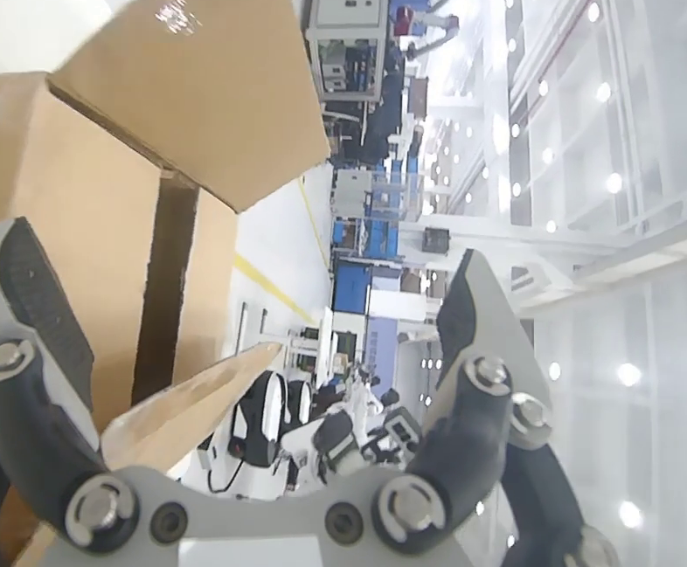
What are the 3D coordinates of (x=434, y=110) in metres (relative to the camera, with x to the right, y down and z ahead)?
(1.628, -3.044, 7.417)

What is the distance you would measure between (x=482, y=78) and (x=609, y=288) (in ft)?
12.560

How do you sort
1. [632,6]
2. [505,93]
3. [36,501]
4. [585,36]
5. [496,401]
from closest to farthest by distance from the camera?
1. [36,501]
2. [496,401]
3. [632,6]
4. [585,36]
5. [505,93]

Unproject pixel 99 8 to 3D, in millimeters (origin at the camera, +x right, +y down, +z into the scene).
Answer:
(-258, -294, 376)

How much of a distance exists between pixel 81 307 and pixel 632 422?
697.6 centimetres

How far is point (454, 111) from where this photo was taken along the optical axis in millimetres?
7385

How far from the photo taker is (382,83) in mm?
4931

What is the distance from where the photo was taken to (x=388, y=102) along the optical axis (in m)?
5.152

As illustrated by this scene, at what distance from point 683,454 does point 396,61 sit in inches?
212.19

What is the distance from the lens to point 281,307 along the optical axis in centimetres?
476.8

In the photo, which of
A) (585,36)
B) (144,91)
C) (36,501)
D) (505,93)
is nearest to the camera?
(36,501)

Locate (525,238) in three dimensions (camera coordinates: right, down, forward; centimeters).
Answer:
(291.5, -74.5, 722.1)

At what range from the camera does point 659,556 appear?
5.232 m

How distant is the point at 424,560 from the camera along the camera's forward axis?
0.213 ft

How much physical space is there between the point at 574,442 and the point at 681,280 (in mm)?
2652

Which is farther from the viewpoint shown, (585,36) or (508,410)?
(585,36)

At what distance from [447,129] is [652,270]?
3805mm

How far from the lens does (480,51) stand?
22.818 feet

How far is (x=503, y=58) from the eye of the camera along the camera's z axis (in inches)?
274.36

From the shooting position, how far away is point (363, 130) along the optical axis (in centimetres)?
546.1

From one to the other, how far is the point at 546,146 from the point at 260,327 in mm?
5901

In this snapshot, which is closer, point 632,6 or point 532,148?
point 632,6

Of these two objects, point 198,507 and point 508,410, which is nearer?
point 198,507
